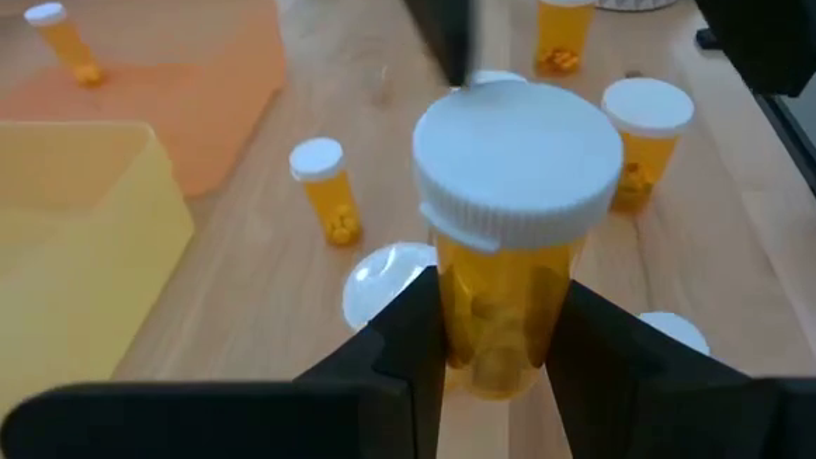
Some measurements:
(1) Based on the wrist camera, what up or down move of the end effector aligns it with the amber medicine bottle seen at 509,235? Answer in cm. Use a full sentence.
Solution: In the tool frame, the up-or-down offset from the tool line to the amber medicine bottle seen at 509,235 is 3.3 cm up.
